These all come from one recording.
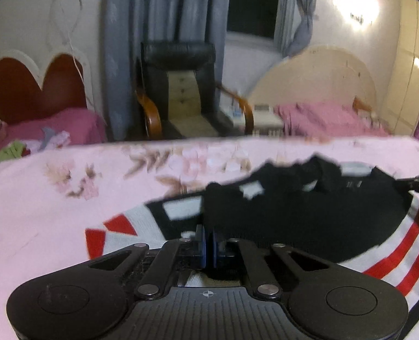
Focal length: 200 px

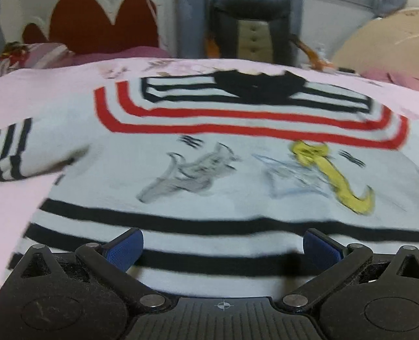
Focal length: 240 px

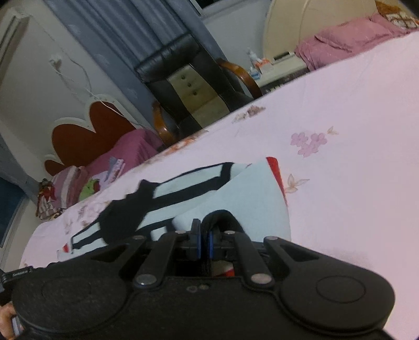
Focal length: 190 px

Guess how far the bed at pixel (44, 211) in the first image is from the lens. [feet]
0.5 ft
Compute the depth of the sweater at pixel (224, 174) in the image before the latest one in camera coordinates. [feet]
0.8 ft
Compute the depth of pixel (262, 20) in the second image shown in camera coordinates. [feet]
3.9 ft
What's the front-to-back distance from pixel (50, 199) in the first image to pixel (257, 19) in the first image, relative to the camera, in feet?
3.7 ft
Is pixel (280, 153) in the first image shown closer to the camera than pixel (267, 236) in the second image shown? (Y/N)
N
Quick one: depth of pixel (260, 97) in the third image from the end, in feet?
5.3 ft
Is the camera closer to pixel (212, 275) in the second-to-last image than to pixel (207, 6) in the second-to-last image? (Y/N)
Y
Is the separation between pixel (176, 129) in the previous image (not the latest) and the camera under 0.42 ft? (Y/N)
N
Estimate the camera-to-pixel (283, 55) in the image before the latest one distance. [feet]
4.3 ft
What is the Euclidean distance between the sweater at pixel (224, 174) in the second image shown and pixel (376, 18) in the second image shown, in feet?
6.0 ft
